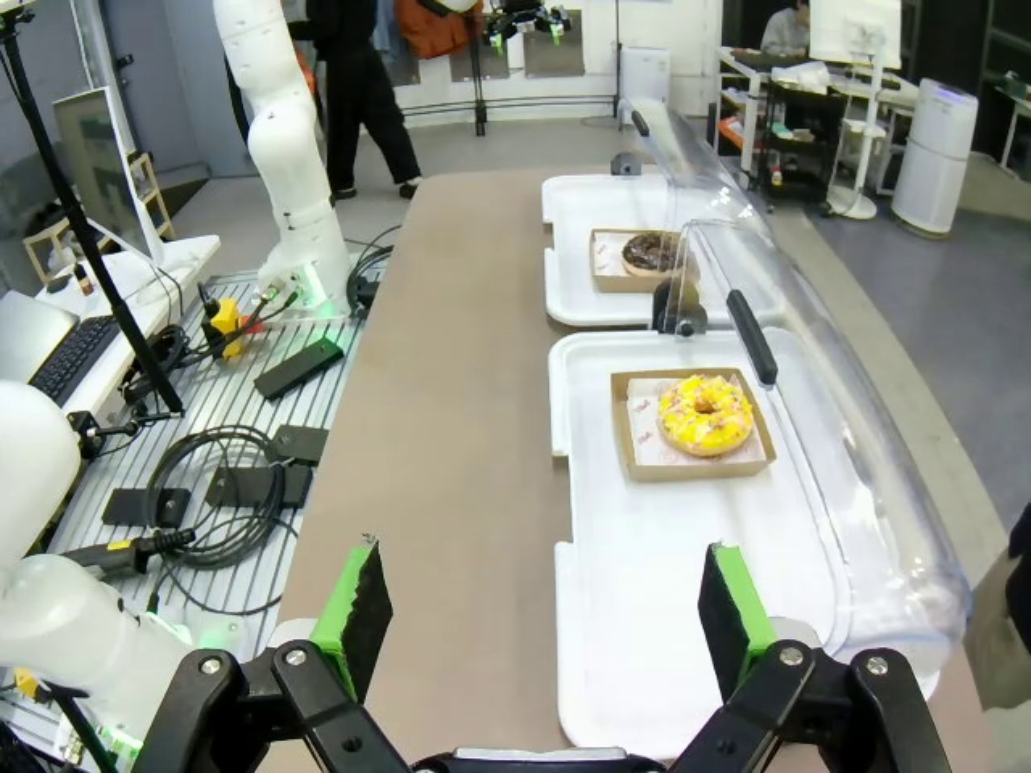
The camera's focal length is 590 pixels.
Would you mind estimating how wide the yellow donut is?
I'd put it at 9.4 cm.
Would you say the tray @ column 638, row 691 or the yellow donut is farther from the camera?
The yellow donut, it's more distant.
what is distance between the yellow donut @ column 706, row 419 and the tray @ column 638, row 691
26.9 cm or so.
